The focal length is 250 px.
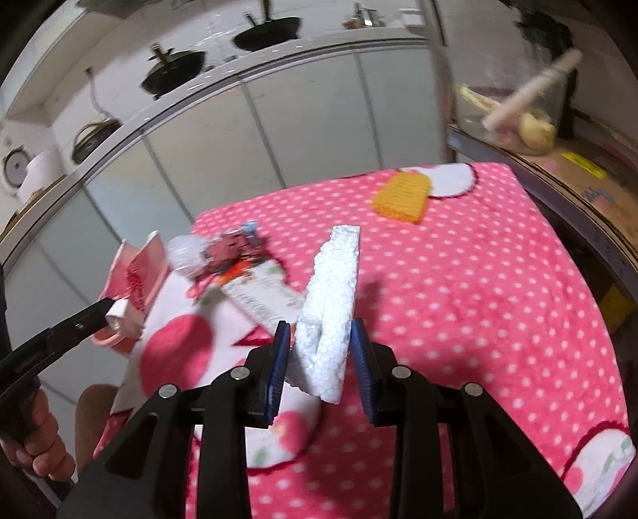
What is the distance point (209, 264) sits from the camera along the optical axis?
24.7 cm

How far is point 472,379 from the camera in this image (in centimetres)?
13.5

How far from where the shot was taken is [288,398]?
164 mm

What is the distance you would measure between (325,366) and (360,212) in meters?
0.223

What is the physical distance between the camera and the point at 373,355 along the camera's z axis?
0.089 metres

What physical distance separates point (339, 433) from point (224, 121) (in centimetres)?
86.8

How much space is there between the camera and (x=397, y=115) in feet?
2.583

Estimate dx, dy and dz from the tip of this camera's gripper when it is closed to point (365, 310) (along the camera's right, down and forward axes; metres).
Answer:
(0.038, 0.003, 0.075)

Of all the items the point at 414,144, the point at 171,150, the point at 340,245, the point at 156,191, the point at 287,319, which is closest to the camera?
the point at 340,245

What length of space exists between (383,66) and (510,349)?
92.4cm

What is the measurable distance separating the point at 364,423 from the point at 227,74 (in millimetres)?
887

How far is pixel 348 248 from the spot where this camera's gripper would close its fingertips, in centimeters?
4.9

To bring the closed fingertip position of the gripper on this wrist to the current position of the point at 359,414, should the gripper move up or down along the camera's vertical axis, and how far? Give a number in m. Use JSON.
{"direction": "down", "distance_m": 0.067}

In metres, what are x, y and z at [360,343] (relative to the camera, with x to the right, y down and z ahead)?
(0.017, 0.034, 0.099)

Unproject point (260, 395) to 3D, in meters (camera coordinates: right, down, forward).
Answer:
(-0.019, 0.043, 0.070)

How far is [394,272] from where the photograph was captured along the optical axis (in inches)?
8.74

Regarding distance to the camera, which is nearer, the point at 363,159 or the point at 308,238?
the point at 308,238

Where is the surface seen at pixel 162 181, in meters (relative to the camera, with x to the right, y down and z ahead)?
(-0.588, -0.304, 0.748)

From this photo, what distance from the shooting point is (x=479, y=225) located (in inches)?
9.03

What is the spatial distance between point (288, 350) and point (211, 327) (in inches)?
6.25

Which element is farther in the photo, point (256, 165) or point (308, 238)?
point (256, 165)

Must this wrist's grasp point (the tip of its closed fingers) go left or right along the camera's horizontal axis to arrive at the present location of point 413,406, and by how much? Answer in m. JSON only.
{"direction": "right", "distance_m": 0.027}

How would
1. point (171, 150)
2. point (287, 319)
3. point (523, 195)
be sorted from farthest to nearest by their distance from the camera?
1. point (171, 150)
2. point (523, 195)
3. point (287, 319)

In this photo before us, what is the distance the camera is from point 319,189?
342mm

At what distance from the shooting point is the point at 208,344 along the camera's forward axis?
0.714 feet

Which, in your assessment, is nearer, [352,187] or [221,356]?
[221,356]

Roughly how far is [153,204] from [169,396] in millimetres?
986
